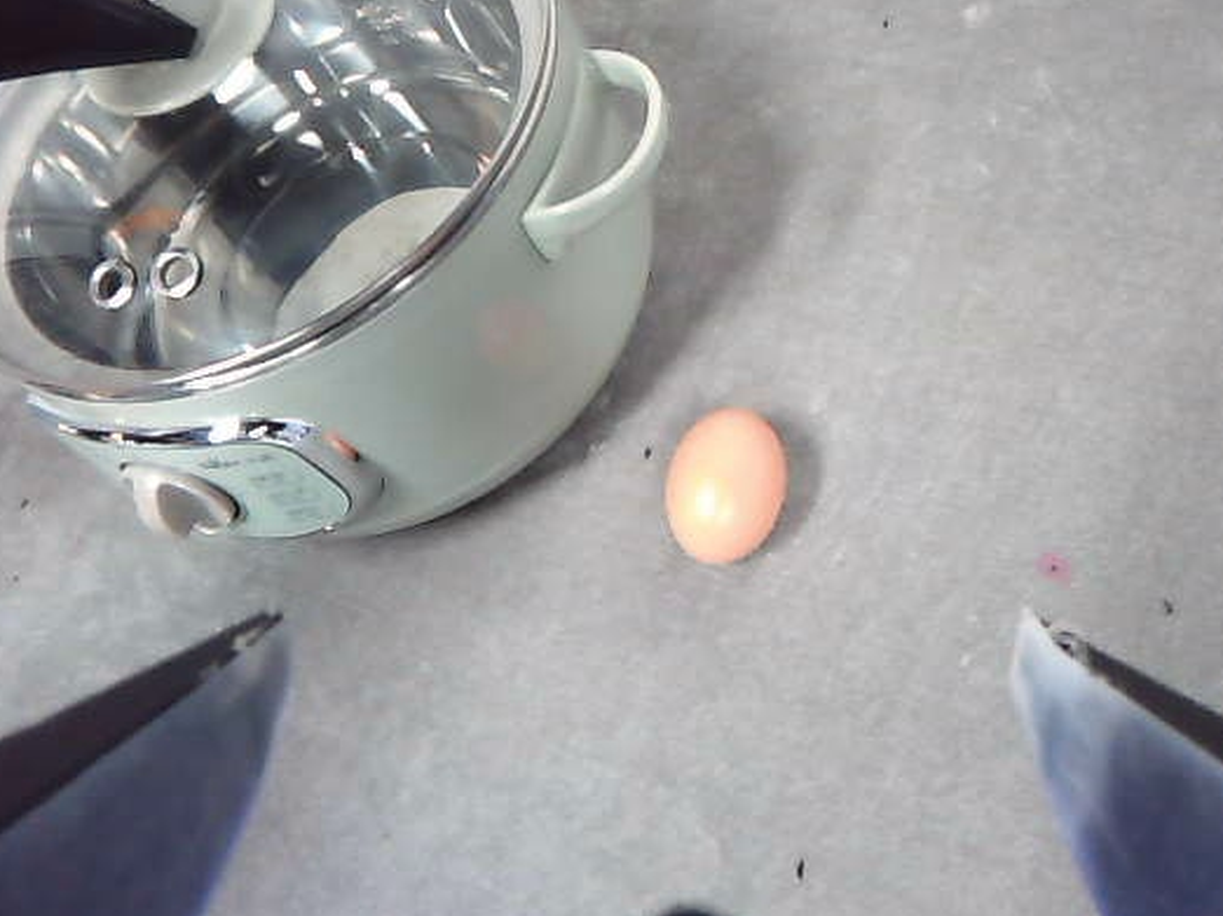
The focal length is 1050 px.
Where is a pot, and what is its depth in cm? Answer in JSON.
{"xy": [497, 347], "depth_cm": 35.5}
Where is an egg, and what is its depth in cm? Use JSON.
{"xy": [727, 483], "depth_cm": 36.9}
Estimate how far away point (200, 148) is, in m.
0.442
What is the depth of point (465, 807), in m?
0.376
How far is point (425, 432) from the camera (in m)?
0.360
